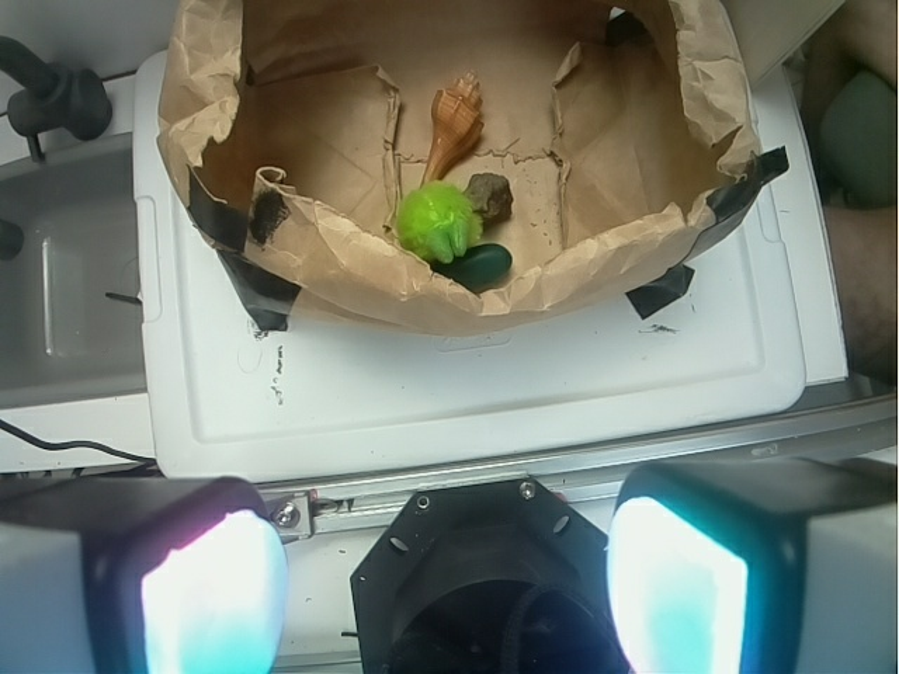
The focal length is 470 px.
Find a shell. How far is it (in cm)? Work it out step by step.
Pixel: (455, 121)
Endpoints: (451, 169), (462, 76)
Apparent span = sqrt((462 - 451)^2 + (169 - 76)^2) = 94 px
True span ≈ 5.5 cm
Distance from the camera = focal length * true span / apparent span = 470 * 5.5 / 94 = 27.5 cm
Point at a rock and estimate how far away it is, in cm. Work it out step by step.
Pixel: (490, 195)
Endpoints: (477, 174), (507, 220)
Apparent span = sqrt((507 - 477)^2 + (220 - 174)^2) = 55 px
True span ≈ 3.3 cm
Distance from the camera = focal length * true span / apparent span = 470 * 3.3 / 55 = 28.2 cm
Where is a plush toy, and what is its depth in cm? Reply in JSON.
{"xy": [438, 219], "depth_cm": 23.3}
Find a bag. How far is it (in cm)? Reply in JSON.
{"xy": [337, 267], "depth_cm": 16.2}
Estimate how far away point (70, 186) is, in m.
0.318
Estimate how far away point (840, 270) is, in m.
0.304
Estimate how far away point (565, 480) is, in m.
0.282
